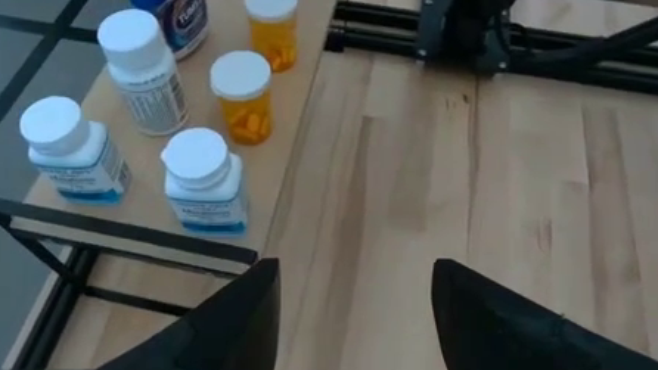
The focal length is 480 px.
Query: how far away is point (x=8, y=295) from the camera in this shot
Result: about 1319 millimetres
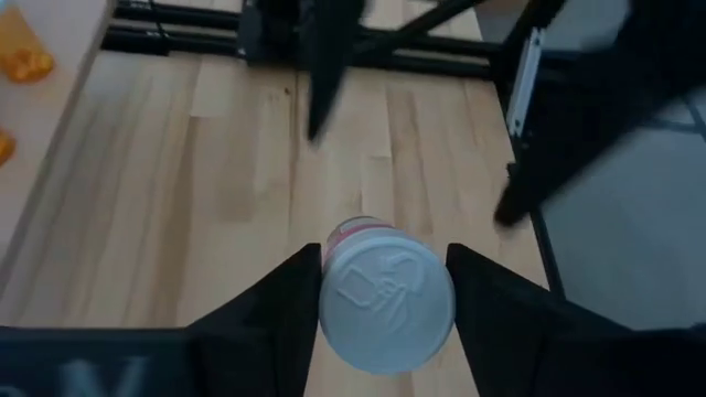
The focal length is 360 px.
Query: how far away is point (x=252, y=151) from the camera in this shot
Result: about 475 millimetres
